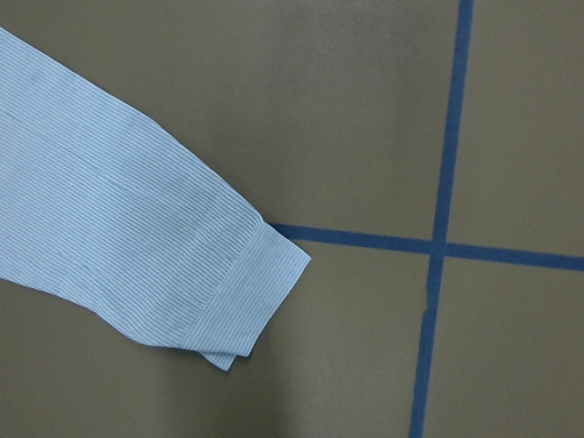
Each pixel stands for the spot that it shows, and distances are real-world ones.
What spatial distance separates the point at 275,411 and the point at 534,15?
1.099 feet

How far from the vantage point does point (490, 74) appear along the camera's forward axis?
0.964ft

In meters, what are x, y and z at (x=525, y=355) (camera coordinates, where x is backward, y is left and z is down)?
(-0.300, -0.165, 0.098)

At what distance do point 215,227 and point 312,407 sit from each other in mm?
148

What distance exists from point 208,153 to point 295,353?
0.157m

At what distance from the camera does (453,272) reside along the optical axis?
0.299 meters

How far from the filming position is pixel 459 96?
0.295 m

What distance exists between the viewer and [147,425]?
1.015ft

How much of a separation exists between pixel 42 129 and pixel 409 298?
0.951ft

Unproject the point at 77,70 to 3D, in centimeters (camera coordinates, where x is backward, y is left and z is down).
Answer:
(-30.3, 15.6, -10.6)

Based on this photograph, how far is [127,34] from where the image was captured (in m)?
0.301

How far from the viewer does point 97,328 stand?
0.309 meters

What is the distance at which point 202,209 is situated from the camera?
11.87 inches

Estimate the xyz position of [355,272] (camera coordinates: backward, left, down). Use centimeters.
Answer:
(-30.1, -4.4, 3.9)

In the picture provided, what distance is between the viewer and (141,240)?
304mm

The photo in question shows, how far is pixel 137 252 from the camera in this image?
30.4 centimetres

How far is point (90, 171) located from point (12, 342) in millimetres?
140

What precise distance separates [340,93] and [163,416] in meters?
0.267
